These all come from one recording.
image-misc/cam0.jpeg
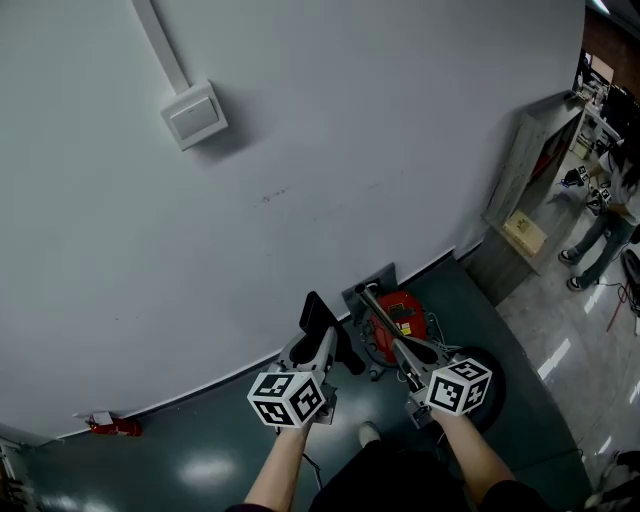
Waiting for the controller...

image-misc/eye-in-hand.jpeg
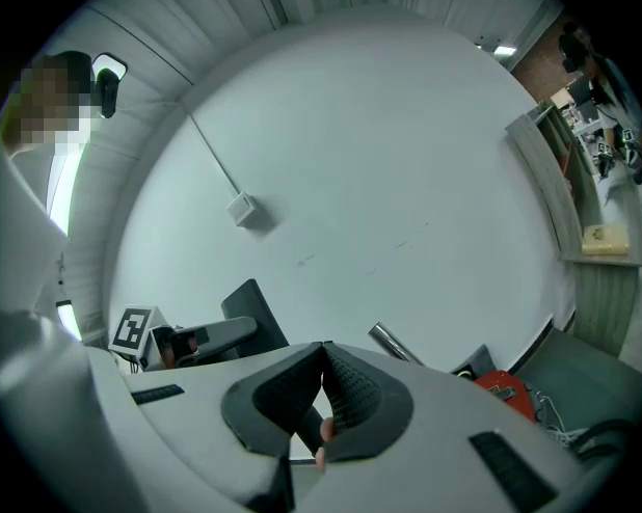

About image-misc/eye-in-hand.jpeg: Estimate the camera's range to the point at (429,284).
~0.435m
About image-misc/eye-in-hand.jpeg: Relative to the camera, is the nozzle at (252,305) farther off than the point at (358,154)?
no
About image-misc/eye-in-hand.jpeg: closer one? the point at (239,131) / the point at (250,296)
the point at (250,296)
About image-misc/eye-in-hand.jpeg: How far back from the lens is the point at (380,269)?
~0.460m
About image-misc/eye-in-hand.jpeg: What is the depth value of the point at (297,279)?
~0.503m
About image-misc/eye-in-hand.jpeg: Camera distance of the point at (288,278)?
~0.508m
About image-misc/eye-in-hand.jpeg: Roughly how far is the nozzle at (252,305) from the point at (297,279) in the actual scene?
~0.287m
